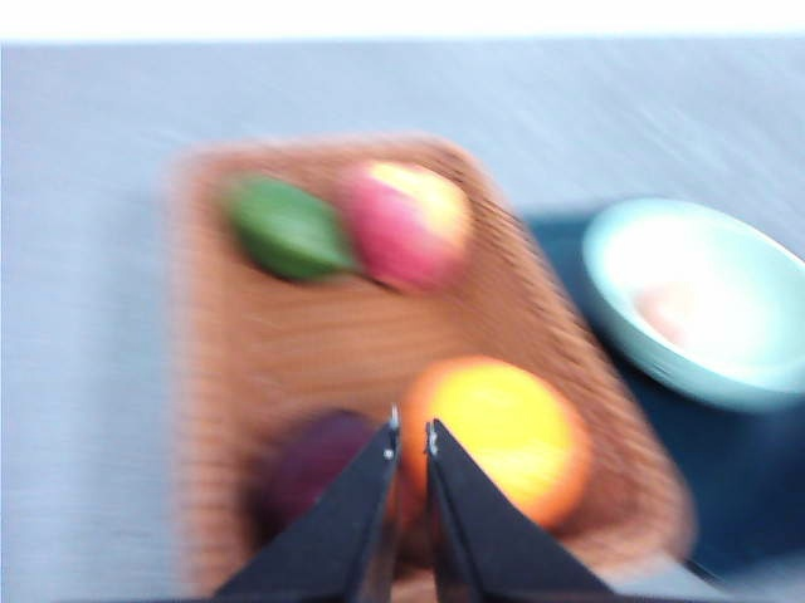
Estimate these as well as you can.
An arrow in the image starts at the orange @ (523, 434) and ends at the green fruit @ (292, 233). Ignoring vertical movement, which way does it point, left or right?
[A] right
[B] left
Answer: B
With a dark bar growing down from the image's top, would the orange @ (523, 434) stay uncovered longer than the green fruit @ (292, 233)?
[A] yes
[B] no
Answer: A
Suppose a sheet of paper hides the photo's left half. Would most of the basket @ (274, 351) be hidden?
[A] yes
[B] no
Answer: A
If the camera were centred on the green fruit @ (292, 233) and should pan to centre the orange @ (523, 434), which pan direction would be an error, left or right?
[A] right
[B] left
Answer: B
